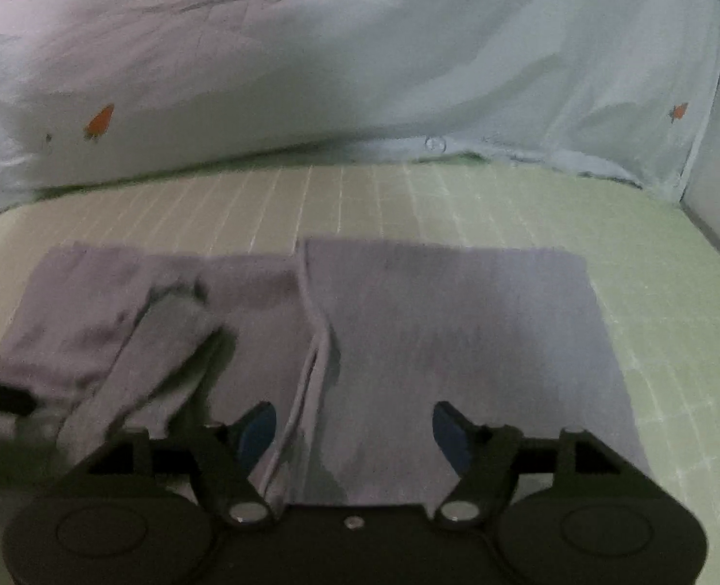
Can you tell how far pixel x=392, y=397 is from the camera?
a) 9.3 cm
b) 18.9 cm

b

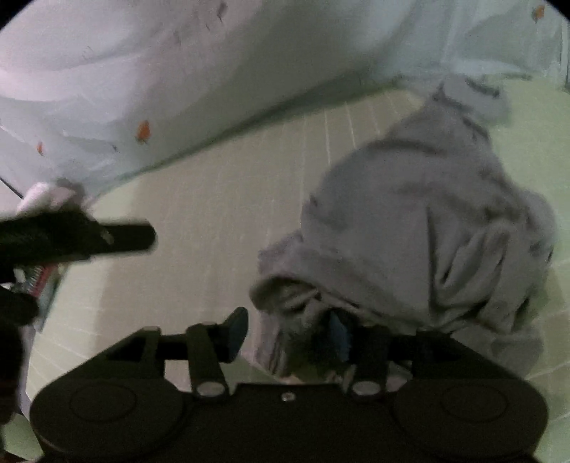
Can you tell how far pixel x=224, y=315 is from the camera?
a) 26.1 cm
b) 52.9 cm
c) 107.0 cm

a

